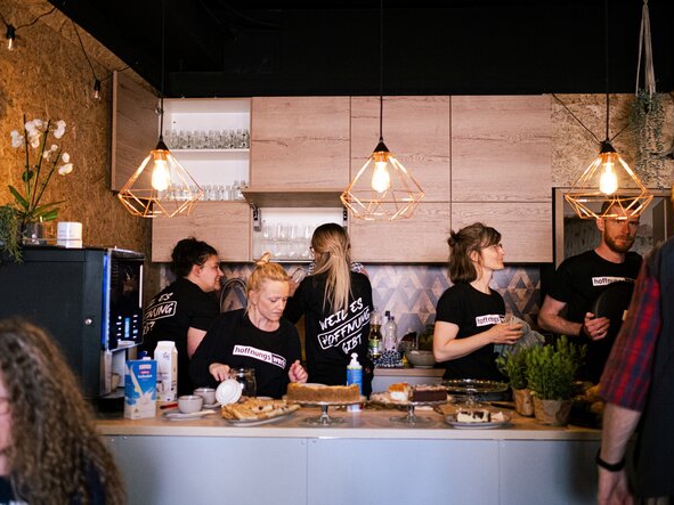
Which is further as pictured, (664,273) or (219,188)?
(219,188)

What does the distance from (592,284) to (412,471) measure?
2032 mm

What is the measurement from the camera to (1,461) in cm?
155

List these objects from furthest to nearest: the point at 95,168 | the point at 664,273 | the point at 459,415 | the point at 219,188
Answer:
the point at 219,188, the point at 95,168, the point at 459,415, the point at 664,273

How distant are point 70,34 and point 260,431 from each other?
256 centimetres

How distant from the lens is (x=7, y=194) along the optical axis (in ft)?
10.8

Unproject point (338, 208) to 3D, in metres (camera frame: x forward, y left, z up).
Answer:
(5.39, -0.01, 0.33)

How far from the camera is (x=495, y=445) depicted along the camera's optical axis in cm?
258

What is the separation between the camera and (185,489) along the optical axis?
8.58 feet

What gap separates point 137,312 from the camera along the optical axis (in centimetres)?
312

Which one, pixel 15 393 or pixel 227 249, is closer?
pixel 15 393

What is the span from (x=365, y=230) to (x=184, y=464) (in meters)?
2.70

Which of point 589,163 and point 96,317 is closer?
point 96,317

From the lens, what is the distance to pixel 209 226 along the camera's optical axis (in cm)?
509

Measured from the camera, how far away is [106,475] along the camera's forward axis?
1.58 m

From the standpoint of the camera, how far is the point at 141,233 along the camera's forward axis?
519 cm

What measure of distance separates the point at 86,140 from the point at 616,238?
121 inches

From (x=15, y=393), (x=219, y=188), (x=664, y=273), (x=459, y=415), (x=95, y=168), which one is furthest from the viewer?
(x=219, y=188)

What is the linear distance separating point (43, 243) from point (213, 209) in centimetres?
217

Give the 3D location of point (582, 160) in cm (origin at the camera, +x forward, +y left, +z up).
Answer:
(505, -169, 64)

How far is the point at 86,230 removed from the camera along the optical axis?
4.21m

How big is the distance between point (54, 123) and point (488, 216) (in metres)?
2.85

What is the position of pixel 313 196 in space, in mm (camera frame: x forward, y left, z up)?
(5046, 166, 387)
